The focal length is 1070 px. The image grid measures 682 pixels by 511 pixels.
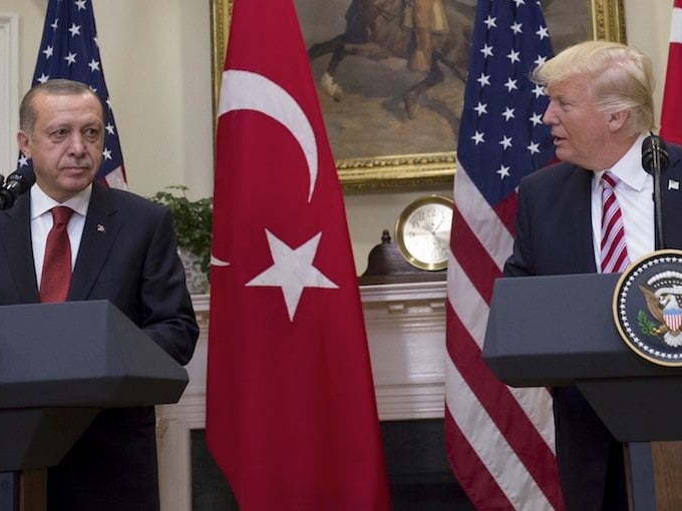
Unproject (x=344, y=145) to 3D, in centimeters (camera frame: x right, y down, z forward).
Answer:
(2, -49, 481)

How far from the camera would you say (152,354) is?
2.03 m

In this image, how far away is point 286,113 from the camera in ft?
12.7

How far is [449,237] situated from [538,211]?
1.79m

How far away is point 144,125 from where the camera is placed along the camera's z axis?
16.5 ft

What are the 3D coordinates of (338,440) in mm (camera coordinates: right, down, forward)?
(-9, 647, 3748)

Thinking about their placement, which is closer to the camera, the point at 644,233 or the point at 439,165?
the point at 644,233

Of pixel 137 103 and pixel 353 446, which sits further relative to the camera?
pixel 137 103

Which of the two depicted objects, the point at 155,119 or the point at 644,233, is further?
the point at 155,119

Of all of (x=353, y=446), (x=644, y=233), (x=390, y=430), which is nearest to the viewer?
(x=644, y=233)

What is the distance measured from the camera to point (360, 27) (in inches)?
191

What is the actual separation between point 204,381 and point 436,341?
101 centimetres

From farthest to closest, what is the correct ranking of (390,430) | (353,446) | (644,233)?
(390,430), (353,446), (644,233)

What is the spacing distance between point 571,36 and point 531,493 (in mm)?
2042

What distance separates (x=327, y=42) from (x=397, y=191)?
0.76m

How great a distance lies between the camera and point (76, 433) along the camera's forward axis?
6.96 feet

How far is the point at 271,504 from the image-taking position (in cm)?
366

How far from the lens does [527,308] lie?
5.99 ft

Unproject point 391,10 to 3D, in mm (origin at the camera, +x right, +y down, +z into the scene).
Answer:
(228, -1104, 4827)

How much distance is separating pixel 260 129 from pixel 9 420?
2.09 m

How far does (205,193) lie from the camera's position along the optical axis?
498 centimetres

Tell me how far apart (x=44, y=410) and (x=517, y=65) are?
264cm

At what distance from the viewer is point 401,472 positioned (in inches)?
180
